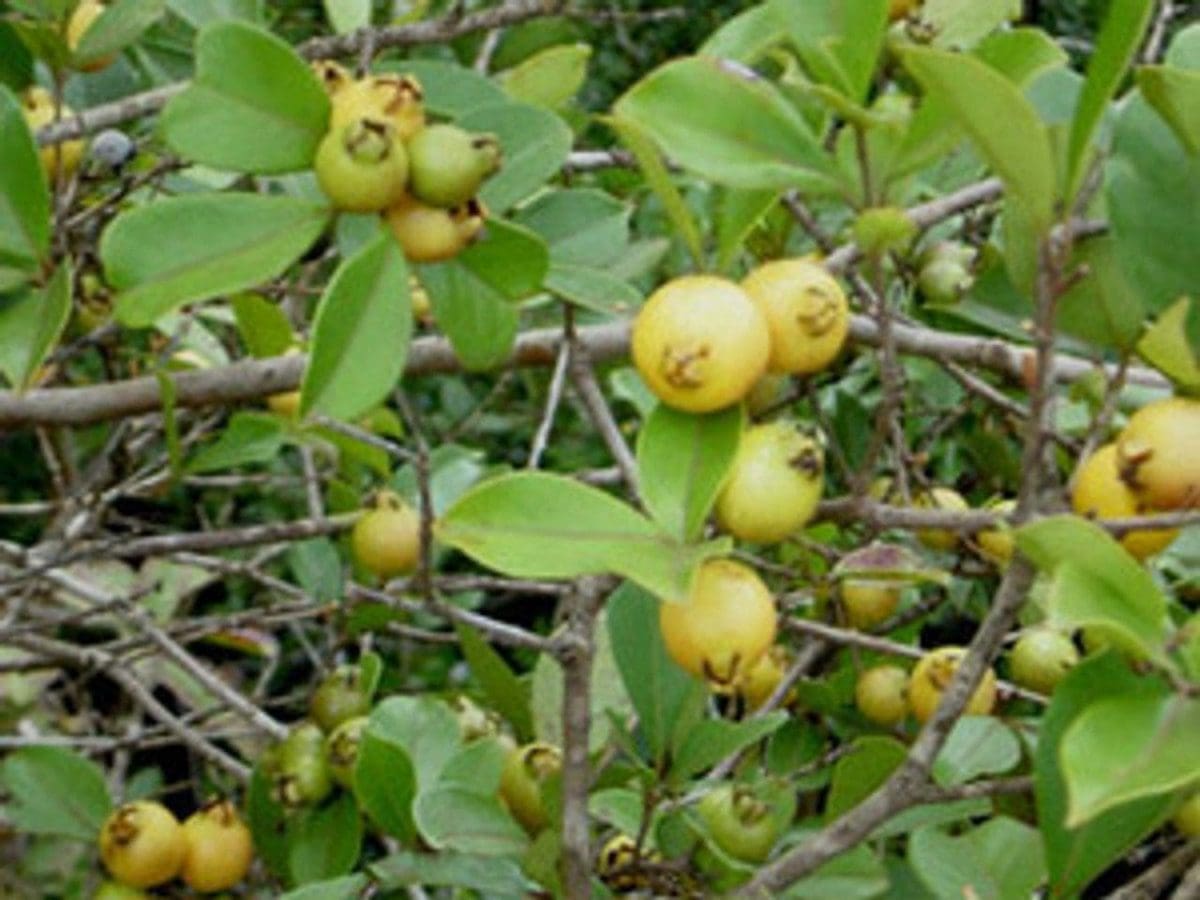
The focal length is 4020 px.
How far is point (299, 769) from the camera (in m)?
1.103
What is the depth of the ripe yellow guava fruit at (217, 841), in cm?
114.5
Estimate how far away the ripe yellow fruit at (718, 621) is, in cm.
87.6
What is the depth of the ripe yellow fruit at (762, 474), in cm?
88.3
